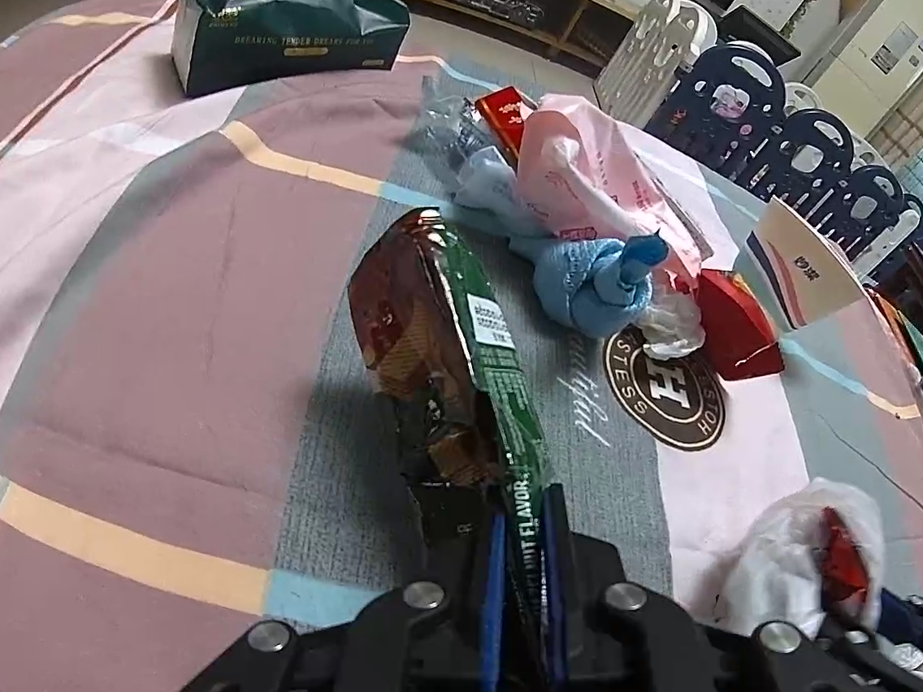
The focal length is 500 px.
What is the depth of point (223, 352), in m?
0.16
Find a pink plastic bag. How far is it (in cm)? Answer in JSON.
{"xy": [582, 178], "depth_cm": 21.7}
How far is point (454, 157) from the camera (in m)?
0.29
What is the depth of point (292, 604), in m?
0.13
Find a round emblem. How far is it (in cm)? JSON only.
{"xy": [676, 398], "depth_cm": 26.0}
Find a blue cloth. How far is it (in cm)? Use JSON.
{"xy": [591, 284], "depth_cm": 22.6}
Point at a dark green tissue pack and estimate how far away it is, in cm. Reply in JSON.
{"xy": [261, 16], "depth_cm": 21.3}
